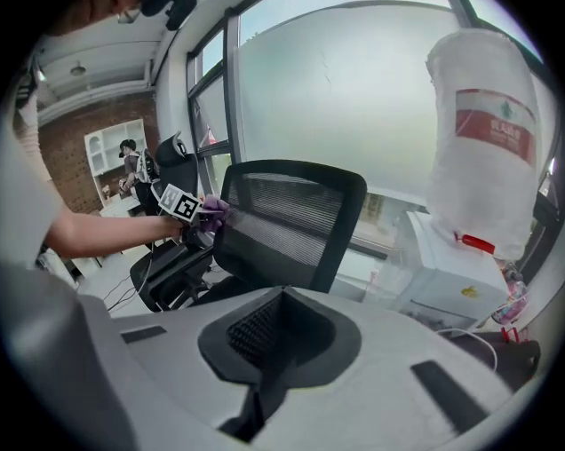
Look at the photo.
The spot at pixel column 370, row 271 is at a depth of 702 mm.
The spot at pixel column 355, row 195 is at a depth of 224 mm.
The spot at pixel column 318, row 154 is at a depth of 811 mm.
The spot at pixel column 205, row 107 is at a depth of 1220 mm.
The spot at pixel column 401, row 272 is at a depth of 274 mm.
